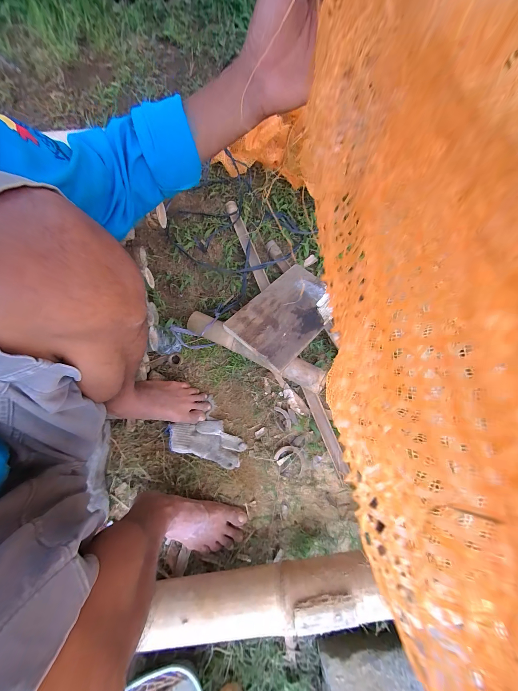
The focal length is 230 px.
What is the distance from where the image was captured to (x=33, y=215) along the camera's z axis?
12.3 cm

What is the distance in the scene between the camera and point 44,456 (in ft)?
0.978

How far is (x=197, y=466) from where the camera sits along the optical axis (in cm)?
55.4

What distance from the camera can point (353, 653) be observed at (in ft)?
1.452

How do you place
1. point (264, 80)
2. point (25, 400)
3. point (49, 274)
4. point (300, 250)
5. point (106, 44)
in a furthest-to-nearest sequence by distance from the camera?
point (106, 44) > point (300, 250) > point (264, 80) > point (25, 400) > point (49, 274)

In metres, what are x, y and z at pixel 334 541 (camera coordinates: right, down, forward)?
(0.174, 0.451, 0.524)

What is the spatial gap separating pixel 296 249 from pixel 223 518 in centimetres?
74.9

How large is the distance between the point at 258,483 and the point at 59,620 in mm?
478

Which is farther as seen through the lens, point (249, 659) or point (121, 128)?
point (249, 659)

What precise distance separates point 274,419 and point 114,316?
50.5 cm

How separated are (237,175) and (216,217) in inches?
5.94

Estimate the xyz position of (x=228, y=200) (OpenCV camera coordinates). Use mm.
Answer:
(-97, -458, 719)

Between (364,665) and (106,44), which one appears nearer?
(364,665)

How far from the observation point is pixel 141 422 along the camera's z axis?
568mm

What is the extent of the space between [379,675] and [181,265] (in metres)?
1.006

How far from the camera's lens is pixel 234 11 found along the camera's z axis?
93.4cm

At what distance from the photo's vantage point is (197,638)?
403mm

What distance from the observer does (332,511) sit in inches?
20.94

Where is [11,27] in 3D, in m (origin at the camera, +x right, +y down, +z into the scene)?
(-0.916, -1.177, 0.843)

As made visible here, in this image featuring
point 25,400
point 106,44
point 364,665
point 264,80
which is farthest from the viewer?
point 106,44

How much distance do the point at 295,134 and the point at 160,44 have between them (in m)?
0.808

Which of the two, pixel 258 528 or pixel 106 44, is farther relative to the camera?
pixel 106 44

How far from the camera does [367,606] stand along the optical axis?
37.7 cm
